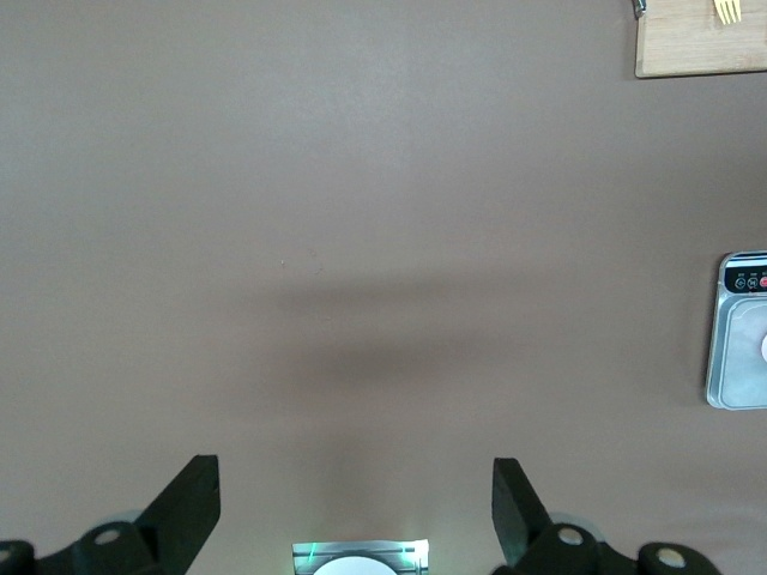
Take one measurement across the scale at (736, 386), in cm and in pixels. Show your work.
Actual size: about 19.5 cm
Opposite edges: (737, 253), (737, 409)
Size in pixels = 409 - 253 = 156 px
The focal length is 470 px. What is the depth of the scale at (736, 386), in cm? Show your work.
Depth = focal length * actual size / size in pixels = 470 * 19.5 / 156 = 58.8 cm
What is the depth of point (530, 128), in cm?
52.2
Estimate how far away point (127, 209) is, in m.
0.543
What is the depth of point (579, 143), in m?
0.526
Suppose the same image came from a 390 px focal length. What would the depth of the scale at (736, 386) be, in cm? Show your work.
Depth = focal length * actual size / size in pixels = 390 * 19.5 / 156 = 48.8 cm
